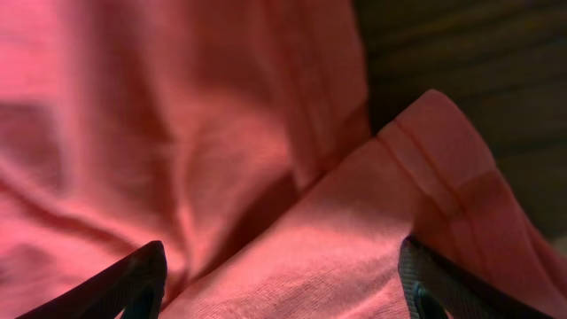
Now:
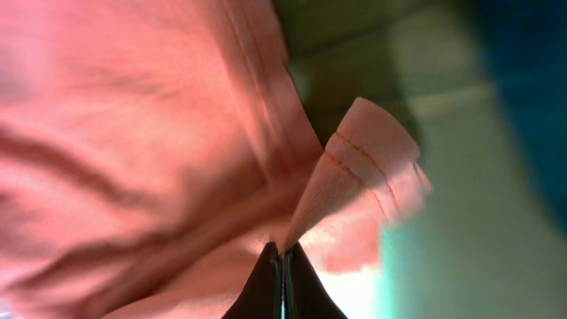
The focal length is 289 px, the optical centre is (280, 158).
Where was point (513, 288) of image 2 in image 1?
out of view
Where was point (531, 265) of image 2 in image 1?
out of view
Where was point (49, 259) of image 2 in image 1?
out of view
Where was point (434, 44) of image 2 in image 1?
out of view
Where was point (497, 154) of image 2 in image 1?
out of view
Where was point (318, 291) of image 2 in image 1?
on the gripper
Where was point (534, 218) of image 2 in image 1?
out of view
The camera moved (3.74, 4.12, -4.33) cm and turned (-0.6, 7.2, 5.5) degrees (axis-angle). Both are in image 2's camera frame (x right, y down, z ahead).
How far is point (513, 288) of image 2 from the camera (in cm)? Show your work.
In image 1: out of view, so can't triangulate
Estimated depth: about 17.6 cm
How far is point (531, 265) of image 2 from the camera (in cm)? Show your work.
In image 1: out of view, so can't triangulate
Estimated depth: about 16.8 cm
